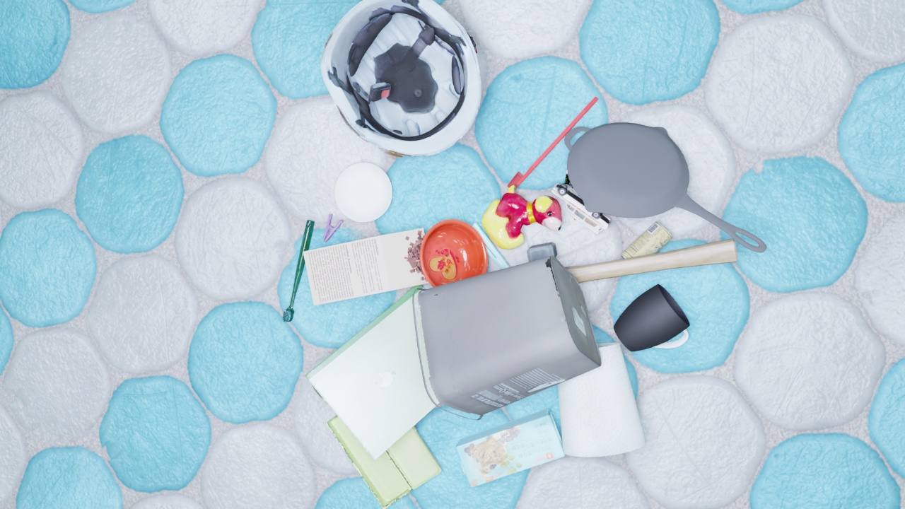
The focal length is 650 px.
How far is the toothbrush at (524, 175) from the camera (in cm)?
110.6
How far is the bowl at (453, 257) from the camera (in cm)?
110.0
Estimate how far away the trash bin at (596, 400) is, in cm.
105.0
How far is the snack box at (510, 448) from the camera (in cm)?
110.4
